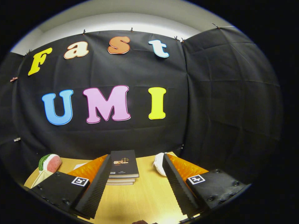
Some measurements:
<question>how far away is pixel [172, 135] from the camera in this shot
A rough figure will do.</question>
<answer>1036 mm.</answer>
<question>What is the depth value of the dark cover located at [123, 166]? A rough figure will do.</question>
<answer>465 mm.</answer>
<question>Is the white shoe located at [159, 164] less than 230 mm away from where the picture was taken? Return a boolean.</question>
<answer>False</answer>
